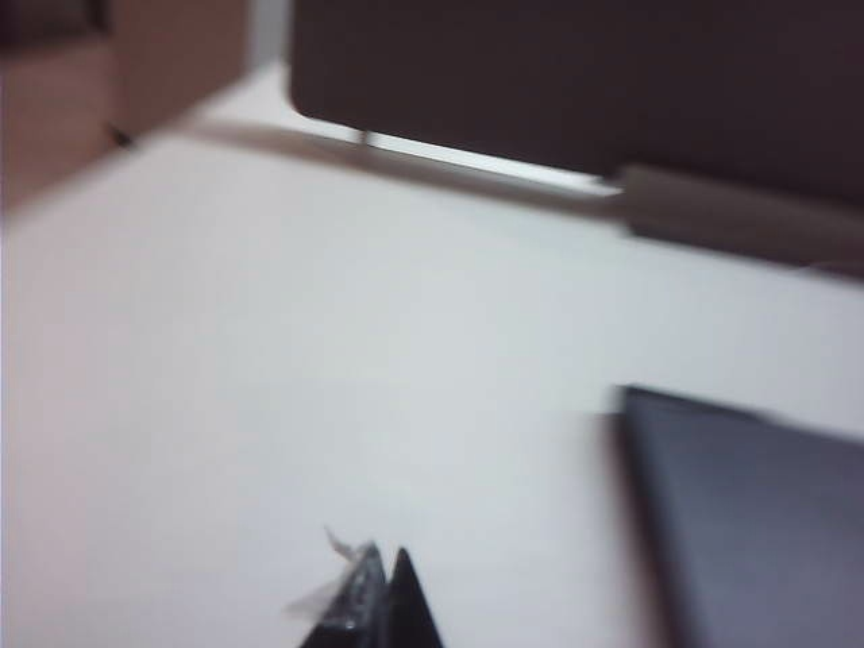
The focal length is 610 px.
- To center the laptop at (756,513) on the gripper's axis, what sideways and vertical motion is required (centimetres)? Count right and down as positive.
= [17, 16]
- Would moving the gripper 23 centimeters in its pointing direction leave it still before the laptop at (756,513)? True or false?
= False
